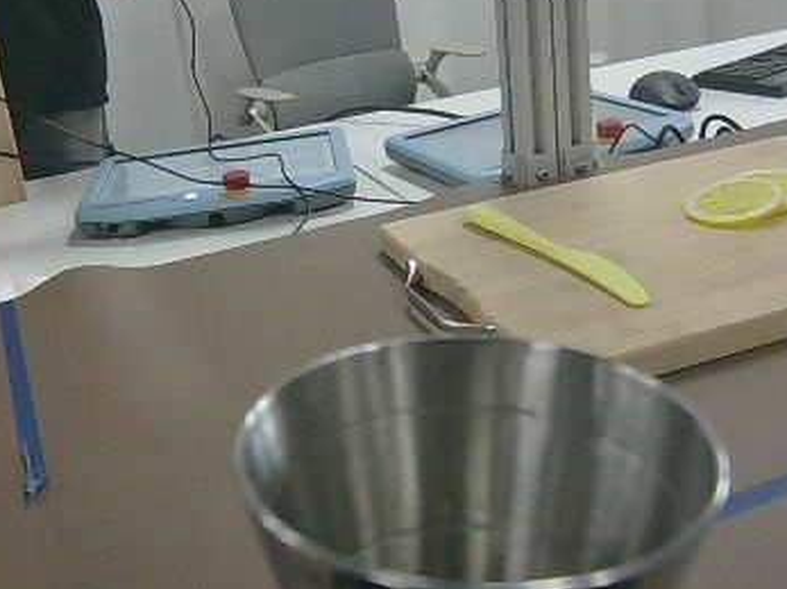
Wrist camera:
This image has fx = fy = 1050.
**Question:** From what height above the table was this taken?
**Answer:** Approx. 25.8 centimetres.

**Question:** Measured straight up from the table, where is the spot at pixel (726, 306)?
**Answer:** Approx. 1.8 centimetres.

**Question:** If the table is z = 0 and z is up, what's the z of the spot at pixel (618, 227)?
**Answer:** Approx. 1.7 centimetres.

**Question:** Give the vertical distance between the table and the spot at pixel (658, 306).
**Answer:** Approx. 1.8 centimetres.

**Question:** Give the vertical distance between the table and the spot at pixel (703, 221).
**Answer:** Approx. 1.8 centimetres.

